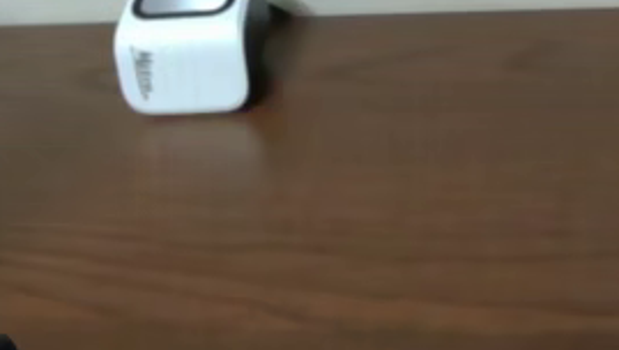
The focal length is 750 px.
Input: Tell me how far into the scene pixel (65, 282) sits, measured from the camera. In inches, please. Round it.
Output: Its depth is about 15 in.
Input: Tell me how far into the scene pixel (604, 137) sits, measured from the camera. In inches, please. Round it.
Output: Its depth is about 17 in.
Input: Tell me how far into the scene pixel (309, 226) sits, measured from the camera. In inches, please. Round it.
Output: Its depth is about 16 in.
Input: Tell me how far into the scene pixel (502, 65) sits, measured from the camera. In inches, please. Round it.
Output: Its depth is about 20 in.
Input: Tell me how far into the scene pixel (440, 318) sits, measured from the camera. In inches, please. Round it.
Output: Its depth is about 13 in.
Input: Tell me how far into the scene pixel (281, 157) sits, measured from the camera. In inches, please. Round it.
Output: Its depth is about 18 in.
